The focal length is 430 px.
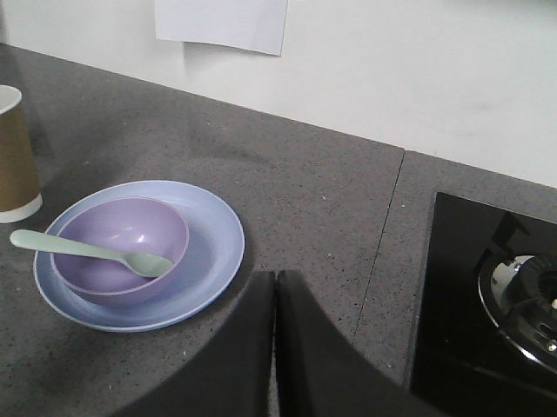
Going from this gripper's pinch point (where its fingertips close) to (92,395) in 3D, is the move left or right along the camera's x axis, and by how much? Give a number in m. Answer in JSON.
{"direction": "left", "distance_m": 0.159}

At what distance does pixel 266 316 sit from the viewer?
0.090 metres

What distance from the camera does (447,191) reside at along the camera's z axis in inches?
24.60

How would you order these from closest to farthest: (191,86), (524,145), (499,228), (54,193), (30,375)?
1. (30,375)
2. (499,228)
3. (54,193)
4. (524,145)
5. (191,86)

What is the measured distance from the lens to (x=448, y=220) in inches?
22.47

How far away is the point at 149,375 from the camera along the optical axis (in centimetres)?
38.6

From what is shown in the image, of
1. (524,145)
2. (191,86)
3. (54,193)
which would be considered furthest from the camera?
(191,86)

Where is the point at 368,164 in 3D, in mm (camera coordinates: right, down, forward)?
(137, -46, 666)

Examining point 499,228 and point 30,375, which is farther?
point 499,228

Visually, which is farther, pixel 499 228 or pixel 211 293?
pixel 499 228

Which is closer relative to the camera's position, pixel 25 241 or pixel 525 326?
pixel 25 241

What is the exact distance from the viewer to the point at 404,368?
16.08 inches

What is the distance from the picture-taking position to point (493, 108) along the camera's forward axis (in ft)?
2.027

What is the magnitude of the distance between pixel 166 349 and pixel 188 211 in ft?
0.599

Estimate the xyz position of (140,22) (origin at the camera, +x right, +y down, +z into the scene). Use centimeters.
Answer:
(-24.2, -29.9, 75.3)

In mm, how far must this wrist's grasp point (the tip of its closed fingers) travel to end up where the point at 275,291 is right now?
20

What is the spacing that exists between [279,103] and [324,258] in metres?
0.336

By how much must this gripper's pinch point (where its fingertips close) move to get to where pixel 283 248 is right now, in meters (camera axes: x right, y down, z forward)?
(0.004, 0.036, 0.398)

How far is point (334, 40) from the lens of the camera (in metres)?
0.648

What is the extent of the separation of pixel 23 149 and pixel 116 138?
21.4 cm

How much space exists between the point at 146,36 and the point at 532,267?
0.687 metres

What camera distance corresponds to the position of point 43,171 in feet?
1.950

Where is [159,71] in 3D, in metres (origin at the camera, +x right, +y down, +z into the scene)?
(-0.222, -0.227, 0.799)

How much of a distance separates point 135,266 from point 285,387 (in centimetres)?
38.7

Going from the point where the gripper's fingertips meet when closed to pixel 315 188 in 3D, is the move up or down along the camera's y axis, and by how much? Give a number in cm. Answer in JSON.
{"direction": "up", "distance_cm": 3.7}

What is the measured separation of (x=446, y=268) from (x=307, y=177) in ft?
0.748

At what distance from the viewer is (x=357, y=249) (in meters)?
0.525
